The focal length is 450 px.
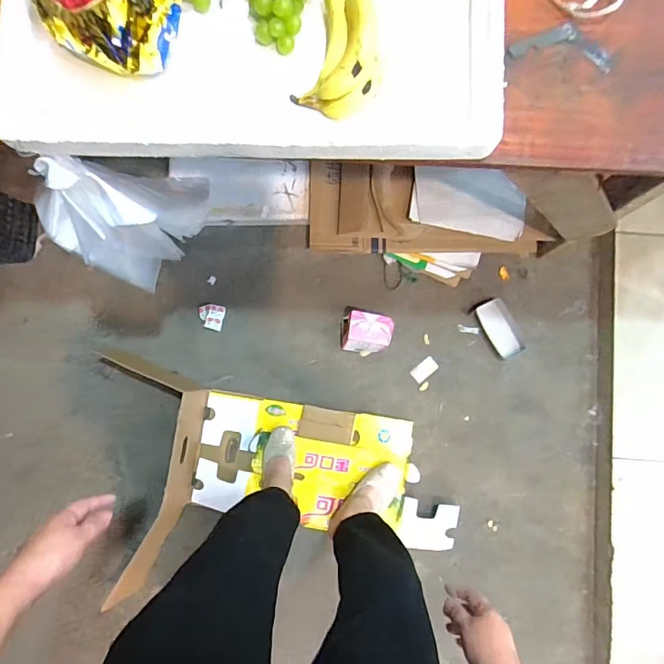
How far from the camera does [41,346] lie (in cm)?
139.3

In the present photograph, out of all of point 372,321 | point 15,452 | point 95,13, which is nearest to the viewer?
point 95,13

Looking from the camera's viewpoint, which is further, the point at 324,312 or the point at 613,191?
the point at 324,312

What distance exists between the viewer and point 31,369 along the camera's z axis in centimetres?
139.9

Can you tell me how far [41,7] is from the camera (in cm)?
47.3

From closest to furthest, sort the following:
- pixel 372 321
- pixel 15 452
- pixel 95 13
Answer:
pixel 95 13 < pixel 372 321 < pixel 15 452

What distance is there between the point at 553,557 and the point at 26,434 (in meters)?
1.613

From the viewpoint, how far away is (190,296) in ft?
4.315

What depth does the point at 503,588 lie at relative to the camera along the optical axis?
123.1cm

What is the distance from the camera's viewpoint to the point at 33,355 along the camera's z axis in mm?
1397

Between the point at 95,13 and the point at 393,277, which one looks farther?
the point at 393,277

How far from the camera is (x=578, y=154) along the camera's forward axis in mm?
554

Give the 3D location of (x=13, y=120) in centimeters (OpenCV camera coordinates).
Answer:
(-39.0, -25.8, 54.6)

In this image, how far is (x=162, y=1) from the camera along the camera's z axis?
47.3 cm

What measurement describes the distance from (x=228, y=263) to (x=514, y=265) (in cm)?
82.8

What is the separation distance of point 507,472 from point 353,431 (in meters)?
0.462

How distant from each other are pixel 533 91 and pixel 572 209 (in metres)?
0.441

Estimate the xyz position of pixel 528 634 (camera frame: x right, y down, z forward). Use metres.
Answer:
(0.528, 0.815, 1.202)

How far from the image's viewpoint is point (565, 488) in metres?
1.252

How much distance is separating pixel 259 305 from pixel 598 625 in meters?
1.272

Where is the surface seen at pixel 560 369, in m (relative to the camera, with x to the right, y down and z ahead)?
(0.659, 0.108, 1.287)

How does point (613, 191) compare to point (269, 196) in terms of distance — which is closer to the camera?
point (613, 191)

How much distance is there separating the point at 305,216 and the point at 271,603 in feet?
3.169
